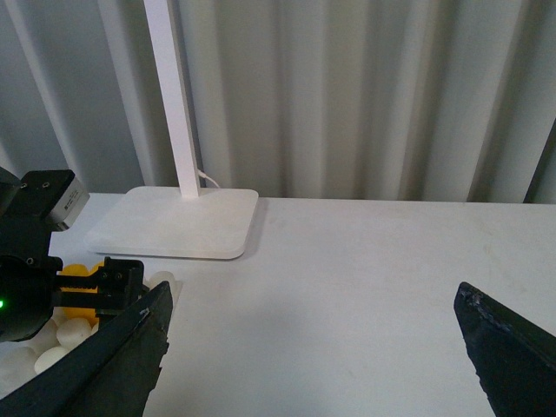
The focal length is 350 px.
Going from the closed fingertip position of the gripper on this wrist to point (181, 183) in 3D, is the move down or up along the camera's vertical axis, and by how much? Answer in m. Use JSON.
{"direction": "up", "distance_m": 0.066}

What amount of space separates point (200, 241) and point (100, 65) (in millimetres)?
345

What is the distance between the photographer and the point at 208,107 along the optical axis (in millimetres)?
532

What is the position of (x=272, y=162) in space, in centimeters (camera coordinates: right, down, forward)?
(-1.0, -8.7, 60.7)

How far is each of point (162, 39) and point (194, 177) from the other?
185 mm

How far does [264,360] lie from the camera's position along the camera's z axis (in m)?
0.304

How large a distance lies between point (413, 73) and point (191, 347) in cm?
44.9

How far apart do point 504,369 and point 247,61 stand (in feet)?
1.720

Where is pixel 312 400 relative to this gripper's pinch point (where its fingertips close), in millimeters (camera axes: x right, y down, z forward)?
(19, 126, 171)

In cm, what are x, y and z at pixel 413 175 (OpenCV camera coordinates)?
(23.2, -6.3, 59.4)

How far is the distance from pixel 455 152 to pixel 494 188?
109 millimetres

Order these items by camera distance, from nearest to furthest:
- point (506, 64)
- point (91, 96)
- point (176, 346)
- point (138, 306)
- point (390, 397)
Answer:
1. point (138, 306)
2. point (390, 397)
3. point (176, 346)
4. point (506, 64)
5. point (91, 96)

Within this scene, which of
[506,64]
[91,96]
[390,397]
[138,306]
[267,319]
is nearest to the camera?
[138,306]

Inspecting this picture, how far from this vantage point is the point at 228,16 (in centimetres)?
48.9

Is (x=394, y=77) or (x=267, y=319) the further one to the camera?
(x=394, y=77)

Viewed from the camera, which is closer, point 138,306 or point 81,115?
point 138,306

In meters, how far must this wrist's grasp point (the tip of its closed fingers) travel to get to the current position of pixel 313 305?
0.270

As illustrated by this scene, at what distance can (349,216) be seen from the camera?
0.509 m

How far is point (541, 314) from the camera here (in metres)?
0.341

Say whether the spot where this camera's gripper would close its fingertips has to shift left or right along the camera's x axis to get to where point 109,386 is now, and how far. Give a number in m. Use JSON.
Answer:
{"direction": "left", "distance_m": 0.042}

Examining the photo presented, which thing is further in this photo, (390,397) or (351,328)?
(351,328)

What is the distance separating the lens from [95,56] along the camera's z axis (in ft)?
1.762

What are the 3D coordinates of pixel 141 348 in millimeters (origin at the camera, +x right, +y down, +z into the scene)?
(-32, 32, 81)

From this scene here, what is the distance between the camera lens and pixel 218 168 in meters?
0.584

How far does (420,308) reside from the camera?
35.1 cm

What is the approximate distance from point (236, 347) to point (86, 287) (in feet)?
0.468

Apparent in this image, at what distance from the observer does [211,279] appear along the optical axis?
0.394 m
